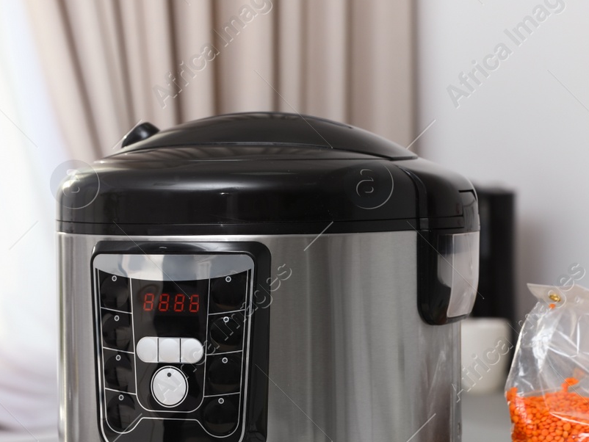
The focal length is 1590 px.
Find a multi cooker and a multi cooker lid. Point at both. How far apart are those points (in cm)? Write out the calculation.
Multi cooker: pixel (262, 327), depth ≈ 99.4 cm
Multi cooker lid: pixel (261, 183), depth ≈ 98.4 cm
Gap across the image ≈ 8.9 cm
Depth gap = 99.4 − 98.4 = 1.0 cm
Straight-line distance = √(gap across the image² + depth gap²) = √(8.9² + 1.0²) = 9.0 cm
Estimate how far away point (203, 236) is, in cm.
99.3
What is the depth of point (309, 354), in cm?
99.6
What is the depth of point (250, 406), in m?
0.996
